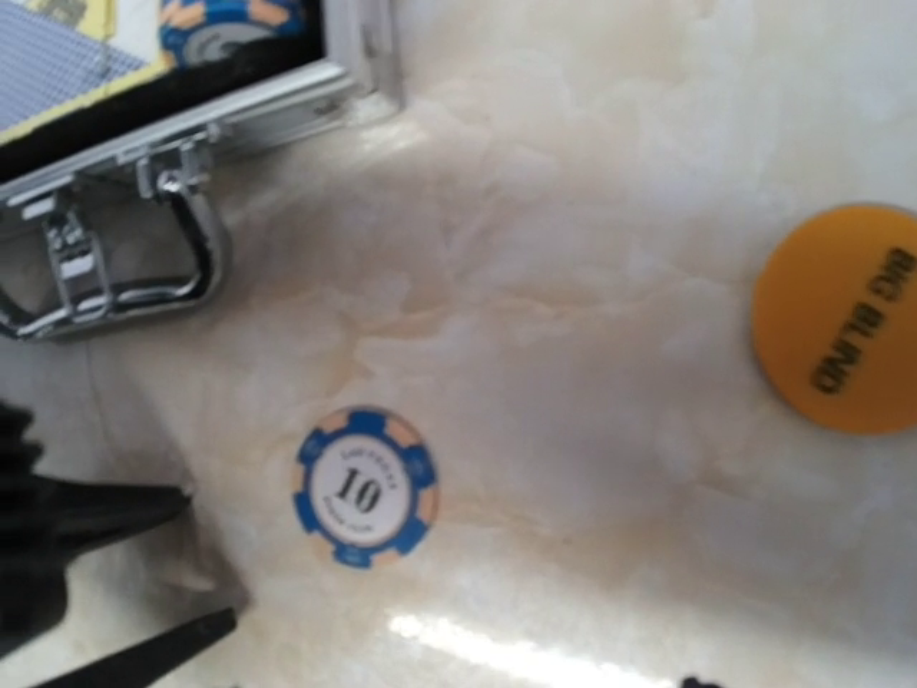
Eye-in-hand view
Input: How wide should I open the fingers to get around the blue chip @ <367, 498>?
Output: Around 4.0 cm.
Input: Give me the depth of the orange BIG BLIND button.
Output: Around 14.3 cm.
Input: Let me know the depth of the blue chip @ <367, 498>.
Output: Around 18.2 cm.
